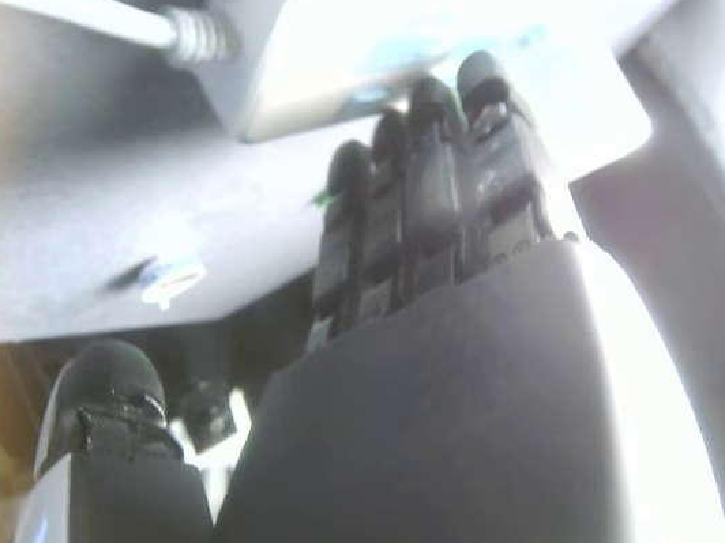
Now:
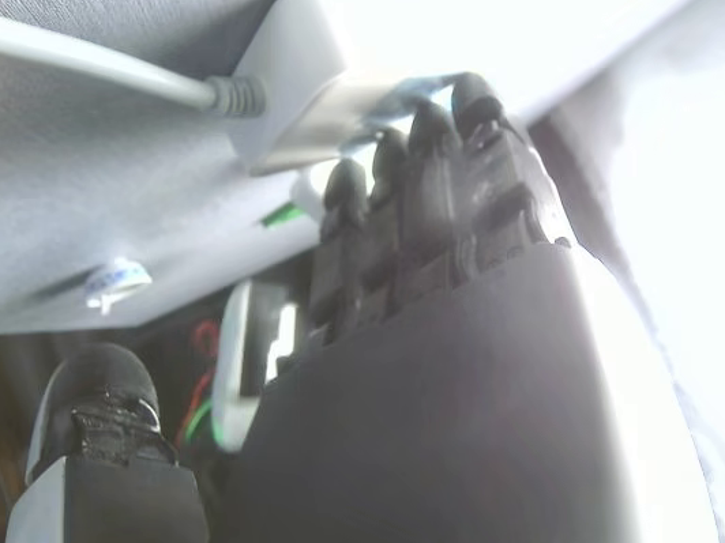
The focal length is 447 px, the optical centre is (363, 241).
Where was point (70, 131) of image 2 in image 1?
[42, 101]
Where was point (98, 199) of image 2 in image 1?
[116, 184]
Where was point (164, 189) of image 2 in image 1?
[188, 169]
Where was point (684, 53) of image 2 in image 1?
out of view
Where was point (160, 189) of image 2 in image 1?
[183, 169]
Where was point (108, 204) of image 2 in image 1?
[130, 190]
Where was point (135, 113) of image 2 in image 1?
[112, 73]
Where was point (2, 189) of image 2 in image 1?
out of view
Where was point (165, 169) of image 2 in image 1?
[179, 144]
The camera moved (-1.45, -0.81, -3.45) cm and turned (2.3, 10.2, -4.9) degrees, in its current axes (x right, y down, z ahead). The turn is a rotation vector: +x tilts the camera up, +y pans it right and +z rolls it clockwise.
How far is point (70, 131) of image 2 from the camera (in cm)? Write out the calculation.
Match in image 1: (42, 101)
Lens distortion: small
Without the rotation = (42, 101) rotated by (-2.3, -10.2, 4.9) degrees = (-76, 65)
Disparity in x = -76 - 70 = -146 px
Pixels from centre = -76 - 363 = -439 px
Depth = (focal length × move right - pixels from centre × move ahead) / disparity = (447 × (-1.45) - (-439) × (-3.45)) / (-146) = (-648.15 - 1514.55) / (-146) = -2162.7 / (-146) = 14.8 cm
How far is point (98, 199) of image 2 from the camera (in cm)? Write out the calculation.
Match in image 1: (116, 184)
Lens distortion: small
Without the rotation = (116, 184) rotated by (-2.3, -10.2, 4.9) degrees = (7, 169)
Disparity in x = 7 - 98 = -91 px
Pixels from centre = 7 - 363 = -356 px
Depth = (focal length × move right - pixels from centre × move ahead) / disparity = (447 × (-1.45) - (-356) × (-3.45)) / (-91) = (-648.15 - 1228.2) / (-91) = -1876.35 / (-91) = 20.6 cm
